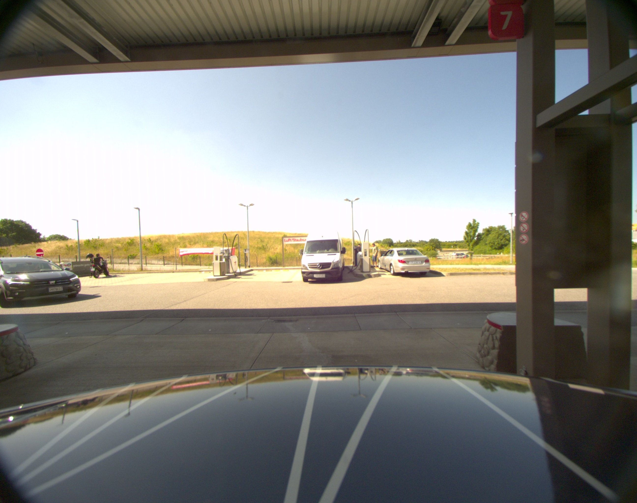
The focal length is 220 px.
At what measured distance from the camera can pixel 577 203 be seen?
2174 millimetres

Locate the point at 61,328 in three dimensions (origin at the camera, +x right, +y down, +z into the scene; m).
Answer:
(-6.20, 1.78, 5.38)

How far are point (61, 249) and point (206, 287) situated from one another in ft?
179

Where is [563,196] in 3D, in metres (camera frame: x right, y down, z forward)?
(2.36, -0.56, 2.16)

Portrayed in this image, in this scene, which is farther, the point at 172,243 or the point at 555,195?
the point at 172,243

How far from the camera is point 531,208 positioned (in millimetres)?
2055

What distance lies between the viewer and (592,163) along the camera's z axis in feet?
7.12

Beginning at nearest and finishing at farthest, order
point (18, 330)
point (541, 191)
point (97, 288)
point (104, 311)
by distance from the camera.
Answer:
point (541, 191), point (18, 330), point (104, 311), point (97, 288)

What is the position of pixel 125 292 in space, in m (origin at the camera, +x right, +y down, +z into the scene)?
(-8.71, 1.74, 10.03)

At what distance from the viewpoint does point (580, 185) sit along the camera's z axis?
2.18 m

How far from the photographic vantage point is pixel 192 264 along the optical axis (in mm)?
33949

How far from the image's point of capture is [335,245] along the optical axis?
12.4 m

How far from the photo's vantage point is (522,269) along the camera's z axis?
85.9 inches

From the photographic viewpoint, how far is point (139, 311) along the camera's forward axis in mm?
6631

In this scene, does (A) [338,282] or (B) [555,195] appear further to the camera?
(A) [338,282]

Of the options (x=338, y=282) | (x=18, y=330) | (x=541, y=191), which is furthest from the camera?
(x=338, y=282)

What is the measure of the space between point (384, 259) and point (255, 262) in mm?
27269

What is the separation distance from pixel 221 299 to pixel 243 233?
173 feet

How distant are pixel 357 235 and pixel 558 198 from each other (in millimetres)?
11465

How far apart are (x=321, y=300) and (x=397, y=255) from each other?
647 cm

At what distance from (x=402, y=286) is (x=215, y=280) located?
9.30 m

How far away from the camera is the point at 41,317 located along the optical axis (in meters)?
6.38

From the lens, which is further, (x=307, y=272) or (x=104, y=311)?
(x=307, y=272)
